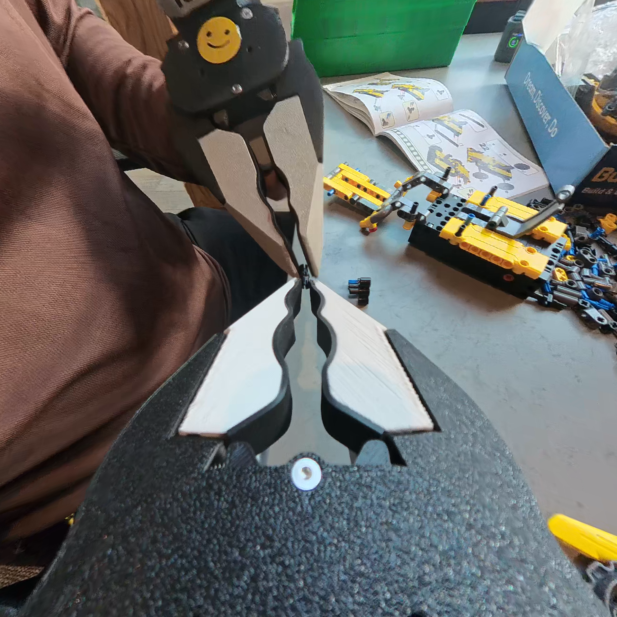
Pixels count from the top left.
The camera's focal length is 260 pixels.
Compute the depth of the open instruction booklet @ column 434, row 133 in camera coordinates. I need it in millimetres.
about 324 millimeters
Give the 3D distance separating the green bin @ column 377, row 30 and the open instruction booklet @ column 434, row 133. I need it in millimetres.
about 256 millimeters
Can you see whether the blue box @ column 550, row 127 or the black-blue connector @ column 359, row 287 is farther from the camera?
the blue box
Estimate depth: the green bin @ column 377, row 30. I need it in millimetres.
about 420 millimeters
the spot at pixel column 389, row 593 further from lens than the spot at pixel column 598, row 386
no
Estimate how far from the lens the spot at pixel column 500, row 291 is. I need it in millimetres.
about 213 millimeters
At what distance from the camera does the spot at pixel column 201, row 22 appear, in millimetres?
about 147 millimeters
